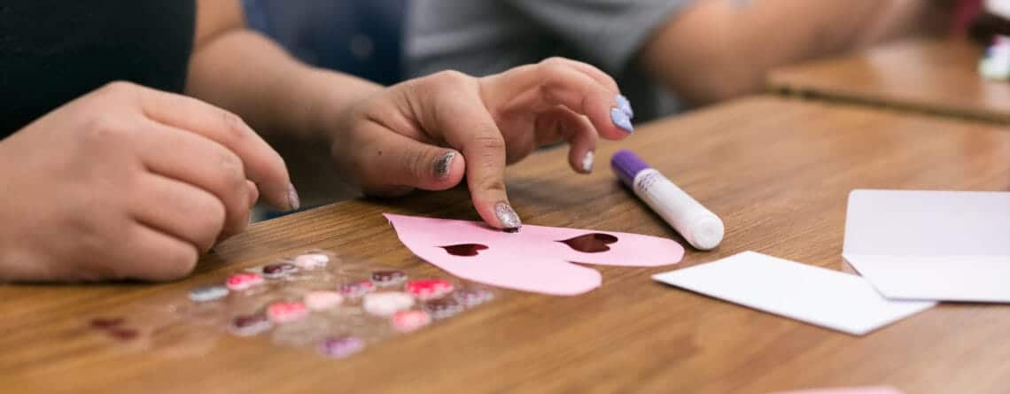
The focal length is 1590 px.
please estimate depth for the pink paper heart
0.733 metres
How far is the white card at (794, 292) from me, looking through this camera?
0.684 metres
